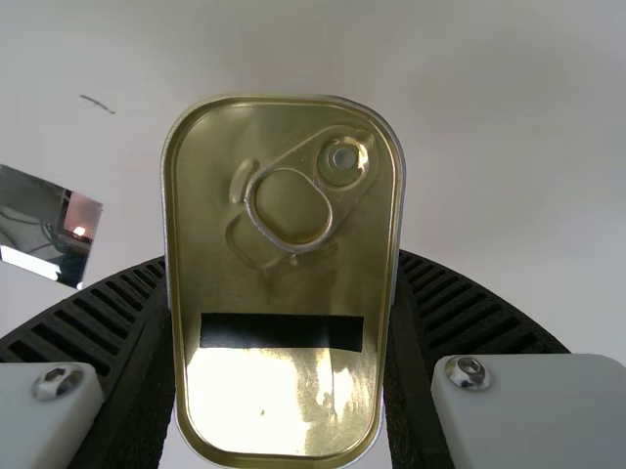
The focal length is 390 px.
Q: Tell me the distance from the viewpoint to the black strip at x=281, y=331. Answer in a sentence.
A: From where the picture was taken, the black strip at x=281, y=331 is about 9.2 cm away.
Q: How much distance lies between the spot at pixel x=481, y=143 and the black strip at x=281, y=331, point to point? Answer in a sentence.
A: The spot at pixel x=481, y=143 and the black strip at x=281, y=331 sit about 17.4 cm from each other.
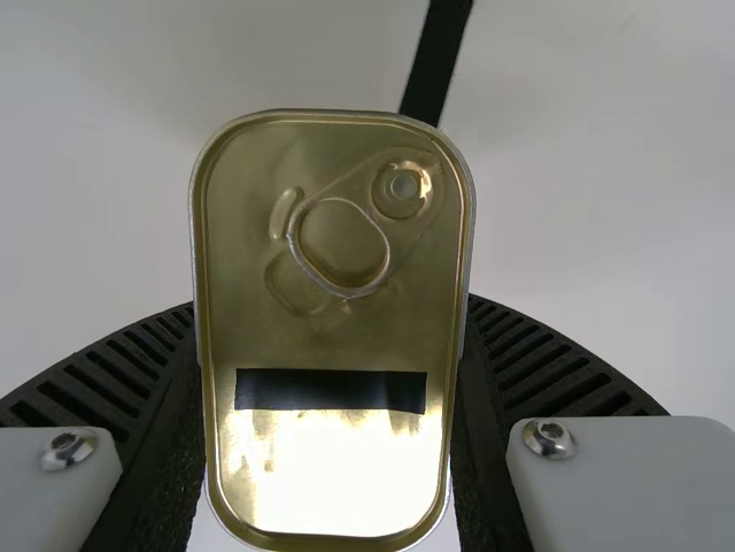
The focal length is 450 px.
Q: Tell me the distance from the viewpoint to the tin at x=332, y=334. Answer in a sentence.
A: From where the picture was taken, the tin at x=332, y=334 is about 9.0 cm away.
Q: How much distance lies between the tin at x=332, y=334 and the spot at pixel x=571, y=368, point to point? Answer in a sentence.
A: The tin at x=332, y=334 and the spot at pixel x=571, y=368 sit about 4.6 cm from each other.
